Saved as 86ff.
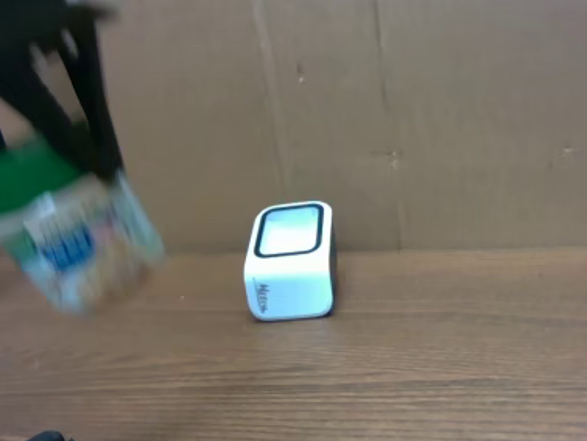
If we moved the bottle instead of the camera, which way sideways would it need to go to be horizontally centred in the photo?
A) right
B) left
A
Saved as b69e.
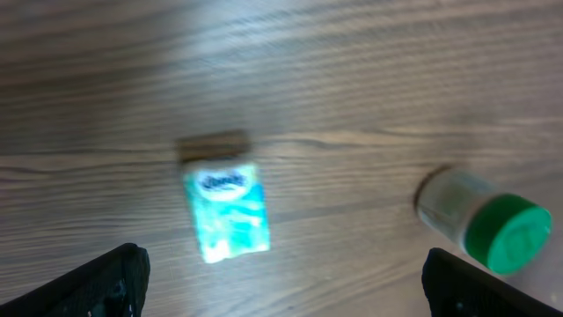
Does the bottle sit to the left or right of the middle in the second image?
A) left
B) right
B
